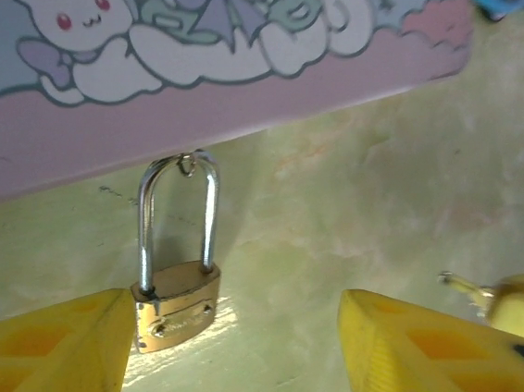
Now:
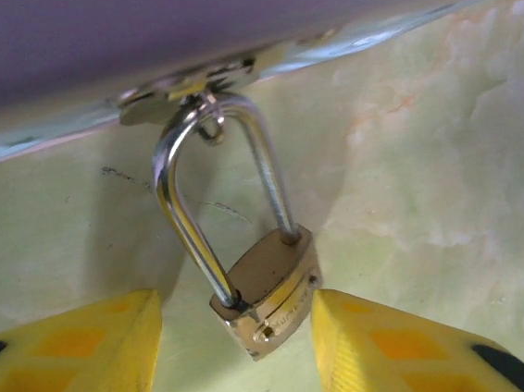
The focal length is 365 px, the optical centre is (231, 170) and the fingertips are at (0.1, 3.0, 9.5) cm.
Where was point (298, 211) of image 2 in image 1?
[237, 227]
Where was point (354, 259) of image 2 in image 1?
[277, 263]
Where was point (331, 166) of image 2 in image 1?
[264, 194]
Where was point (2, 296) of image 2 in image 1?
[20, 279]
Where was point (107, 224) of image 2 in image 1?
[101, 228]
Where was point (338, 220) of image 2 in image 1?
[267, 234]
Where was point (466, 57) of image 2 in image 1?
[361, 120]
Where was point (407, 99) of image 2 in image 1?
[319, 148]
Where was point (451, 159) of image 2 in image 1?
[349, 192]
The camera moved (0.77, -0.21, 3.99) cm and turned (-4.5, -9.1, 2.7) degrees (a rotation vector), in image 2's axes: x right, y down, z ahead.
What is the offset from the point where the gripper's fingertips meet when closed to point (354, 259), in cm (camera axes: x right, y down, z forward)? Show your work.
In image 1: (277, 263)
Lens distortion: small
With the camera's turn undone = (277, 263) rotated by (4.5, 9.1, -2.7) degrees = (340, 232)
Parallax in y = 232 - 259 = -27 px
Pixels from centre = 232 - 170 = 62 px
Depth = (focal length * move down - pixels from centre * move ahead) / parallax = (365 * (-0.21) - 62 * 3.99) / (-27) = (-76.65 - 247.38) / (-27) = -324.03 / (-27) = 12.0 cm
Right of the camera = (x - centre x) * depth / focal length = (354 - 231) * 12.0 / 365 = 4.0 cm
Down from the camera = (y - centre y) * depth / focal length = (259 - 170) * 12.0 / 365 = 2.9 cm
From the fingertips = (right, down, depth) - fingertips = (4.0, 2.9, 12.0) - (0.1, 3.0, 9.5) = (3.9, -0.1, 2.5) cm
If I closed now, would that point be between the fingertips? no
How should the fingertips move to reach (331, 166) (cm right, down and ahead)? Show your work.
In image 1: (264, 194)
Lens distortion: small
With the camera's turn undone = (264, 194) rotated by (4.5, 9.1, -2.7) degrees = (324, 163)
Parallax in x = 324 - 331 = -7 px, too small to triangulate
Depth ~ 11.5 cm
Right of the camera = (x - centre x) * depth / focal length = (331 - 231) * 11.5 / 365 = 3.2 cm
Down from the camera = (y - centre y) * depth / focal length = (166 - 170) * 11.5 / 365 = -0.1 cm
From the fingertips = (right, down, depth) - fingertips = (3.2, -0.1, 11.5) - (0.1, 3.0, 9.5) = (3.1, -3.1, 2.0) cm
If I closed now, would that point be between the fingertips? no
